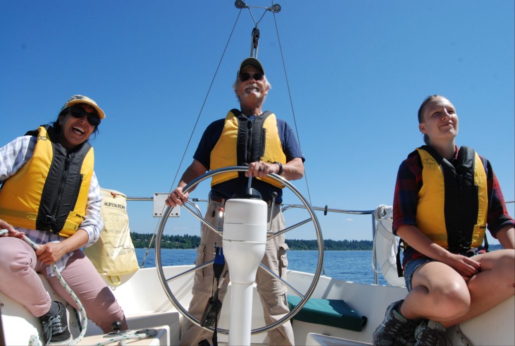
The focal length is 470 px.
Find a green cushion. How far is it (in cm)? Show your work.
Position in the image: (327, 313)
Opposite edges: (287, 304), (365, 322)
Apparent span = √((365 − 287)² + (322 − 304)²) = 80 px
Physical span ≈ 43.7 cm
Distance from the camera = focal length × physical span / apparent span = 470 × 43.7 / 80 = 256.7 cm
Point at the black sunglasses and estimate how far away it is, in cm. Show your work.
Position in the image: (83, 112)
Opposite edges: (69, 108), (99, 121)
Apparent span = √((99 − 69)² + (121 − 108)²) = 33 px
Physical span ≈ 14.7 cm
Distance from the camera = focal length × physical span / apparent span = 470 × 14.7 / 33 = 209.4 cm
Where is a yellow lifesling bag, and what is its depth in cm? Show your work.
Position in the image: (113, 239)
Opposite edges: (112, 190), (113, 284)
Apparent span = √((113 − 112)² + (284 − 190)²) = 94 px
Physical span ≈ 53.2 cm
Distance from the camera = focal length × physical span / apparent span = 470 × 53.2 / 94 = 266.0 cm
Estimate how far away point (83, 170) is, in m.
2.157
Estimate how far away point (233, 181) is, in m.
2.164
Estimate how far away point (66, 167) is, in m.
2.100
